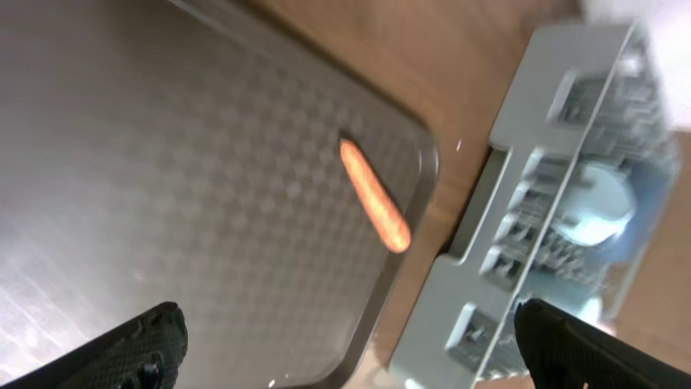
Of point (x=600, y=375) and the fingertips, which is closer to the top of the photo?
the fingertips
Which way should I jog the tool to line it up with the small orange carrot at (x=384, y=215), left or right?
right
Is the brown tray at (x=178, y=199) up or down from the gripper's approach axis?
down
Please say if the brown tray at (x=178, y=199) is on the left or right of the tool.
left
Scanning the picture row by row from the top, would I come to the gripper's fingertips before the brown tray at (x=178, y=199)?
no
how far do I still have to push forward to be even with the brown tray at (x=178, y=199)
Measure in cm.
14cm
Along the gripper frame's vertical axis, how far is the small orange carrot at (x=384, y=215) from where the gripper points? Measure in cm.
down 9cm
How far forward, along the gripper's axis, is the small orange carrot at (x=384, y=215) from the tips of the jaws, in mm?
219mm
